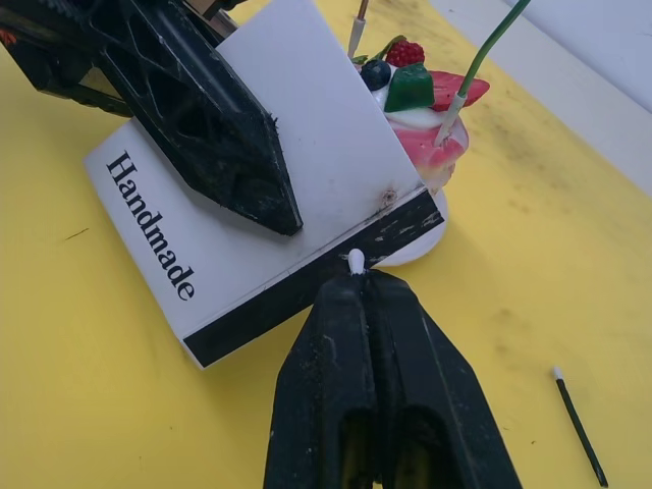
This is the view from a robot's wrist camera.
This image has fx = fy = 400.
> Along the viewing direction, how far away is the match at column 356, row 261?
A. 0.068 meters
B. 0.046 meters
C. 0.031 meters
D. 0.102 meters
D
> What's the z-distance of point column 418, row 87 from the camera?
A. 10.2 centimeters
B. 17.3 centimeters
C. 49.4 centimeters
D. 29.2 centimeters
B
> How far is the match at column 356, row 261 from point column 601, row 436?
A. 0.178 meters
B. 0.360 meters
A
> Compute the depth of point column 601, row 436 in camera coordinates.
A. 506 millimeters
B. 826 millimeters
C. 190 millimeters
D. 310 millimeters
C
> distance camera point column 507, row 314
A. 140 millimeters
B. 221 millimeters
B
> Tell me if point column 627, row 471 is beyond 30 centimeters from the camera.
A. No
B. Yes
A
